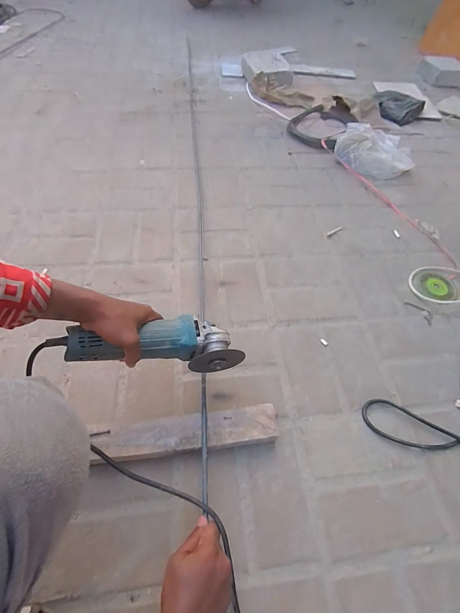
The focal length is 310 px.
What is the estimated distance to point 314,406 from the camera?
0.59 m

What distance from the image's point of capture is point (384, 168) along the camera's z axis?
1039 mm

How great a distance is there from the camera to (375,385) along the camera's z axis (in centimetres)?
61.4

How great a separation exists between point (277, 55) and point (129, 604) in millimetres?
1909

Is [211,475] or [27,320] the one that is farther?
[211,475]

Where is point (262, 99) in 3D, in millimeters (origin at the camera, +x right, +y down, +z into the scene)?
(136, -875, 1332)

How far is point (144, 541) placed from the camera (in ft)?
1.50

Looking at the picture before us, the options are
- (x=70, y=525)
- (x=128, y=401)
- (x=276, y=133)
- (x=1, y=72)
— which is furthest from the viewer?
(x=1, y=72)

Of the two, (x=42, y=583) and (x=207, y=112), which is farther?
(x=207, y=112)

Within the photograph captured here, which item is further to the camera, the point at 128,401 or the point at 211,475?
the point at 128,401

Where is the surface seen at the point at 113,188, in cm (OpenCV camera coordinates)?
(-35.7, -36.1, 96.3)

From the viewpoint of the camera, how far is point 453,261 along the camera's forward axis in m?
0.83

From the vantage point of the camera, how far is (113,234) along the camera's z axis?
834 millimetres

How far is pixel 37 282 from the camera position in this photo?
382 mm

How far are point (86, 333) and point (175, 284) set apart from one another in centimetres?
32.1

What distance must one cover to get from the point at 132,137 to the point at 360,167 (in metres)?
0.80

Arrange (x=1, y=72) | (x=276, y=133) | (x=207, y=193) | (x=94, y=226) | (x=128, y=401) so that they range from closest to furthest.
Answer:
(x=128, y=401) → (x=94, y=226) → (x=207, y=193) → (x=276, y=133) → (x=1, y=72)

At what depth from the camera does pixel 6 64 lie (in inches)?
55.70

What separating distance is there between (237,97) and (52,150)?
785 mm

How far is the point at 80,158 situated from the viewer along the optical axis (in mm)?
1049

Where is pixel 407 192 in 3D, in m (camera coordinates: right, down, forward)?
(0.570, -0.366, 1.006)

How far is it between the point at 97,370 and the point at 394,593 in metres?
0.59

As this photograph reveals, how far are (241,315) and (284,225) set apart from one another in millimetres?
334
